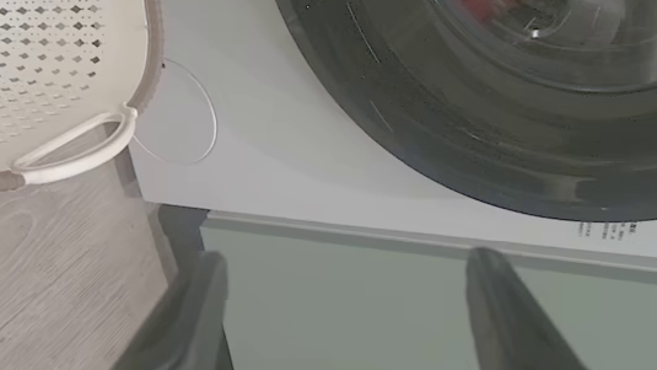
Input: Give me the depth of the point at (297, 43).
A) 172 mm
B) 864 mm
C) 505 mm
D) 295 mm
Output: C
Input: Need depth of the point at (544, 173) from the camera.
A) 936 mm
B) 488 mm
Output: B
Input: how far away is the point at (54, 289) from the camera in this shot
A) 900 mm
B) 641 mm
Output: B
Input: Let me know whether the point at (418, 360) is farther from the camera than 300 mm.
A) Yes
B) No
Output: A
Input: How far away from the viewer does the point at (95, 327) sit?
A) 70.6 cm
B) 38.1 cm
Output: A
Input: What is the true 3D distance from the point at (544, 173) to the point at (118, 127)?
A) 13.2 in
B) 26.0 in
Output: A
